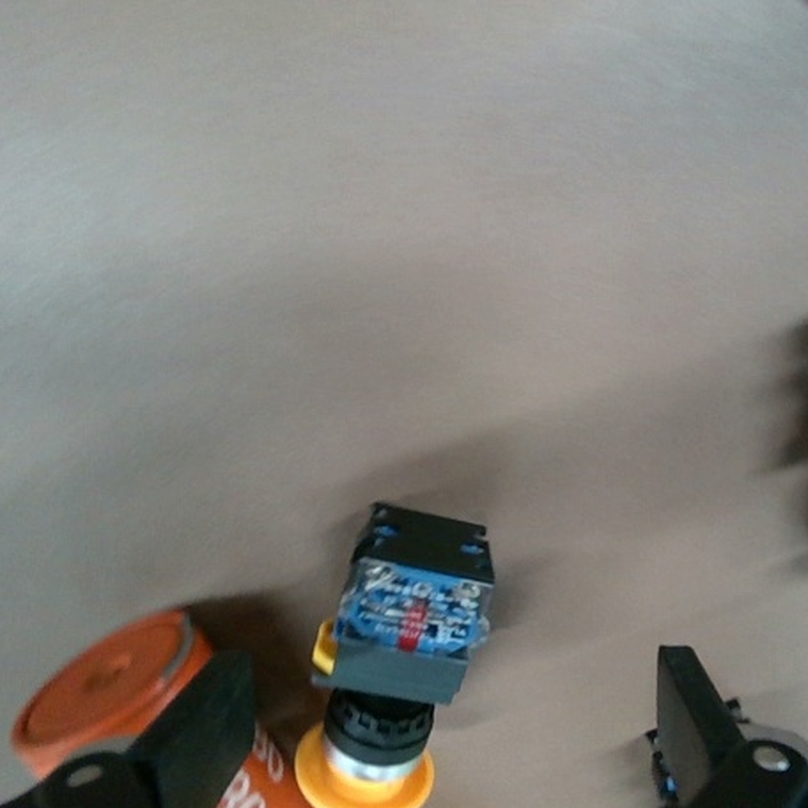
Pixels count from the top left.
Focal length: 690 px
| planar TCP move to the orange cylinder seen at 116,688 | 8.6 centimeters to the left, then 0.9 centimeters down |
